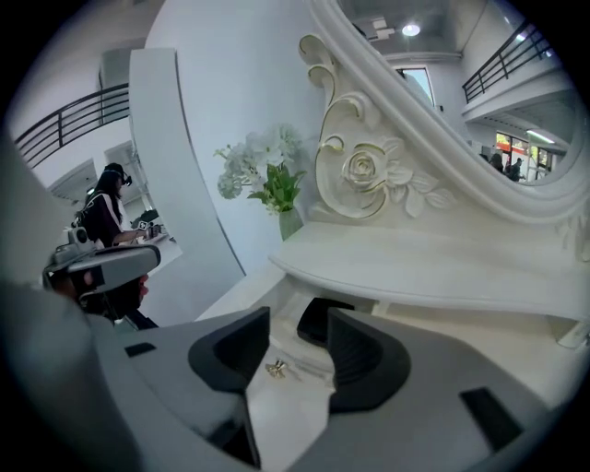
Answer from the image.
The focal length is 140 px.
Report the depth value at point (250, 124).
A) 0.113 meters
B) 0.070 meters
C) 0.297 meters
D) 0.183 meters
C
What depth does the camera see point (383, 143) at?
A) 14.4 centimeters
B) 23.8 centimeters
A
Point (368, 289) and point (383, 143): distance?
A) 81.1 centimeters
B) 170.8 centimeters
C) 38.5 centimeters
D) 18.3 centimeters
D
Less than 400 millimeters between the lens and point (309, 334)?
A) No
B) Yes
B
